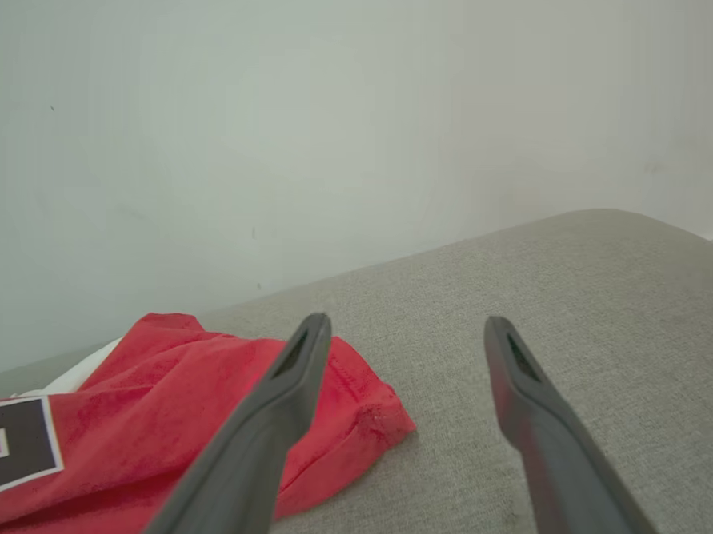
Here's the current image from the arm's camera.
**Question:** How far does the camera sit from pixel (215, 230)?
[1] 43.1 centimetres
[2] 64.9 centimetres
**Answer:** [2]

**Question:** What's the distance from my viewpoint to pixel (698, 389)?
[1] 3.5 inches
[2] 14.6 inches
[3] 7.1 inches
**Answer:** [3]

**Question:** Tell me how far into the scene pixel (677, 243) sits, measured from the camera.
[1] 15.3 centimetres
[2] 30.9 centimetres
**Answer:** [2]

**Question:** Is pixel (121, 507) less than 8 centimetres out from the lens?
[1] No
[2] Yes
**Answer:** [1]

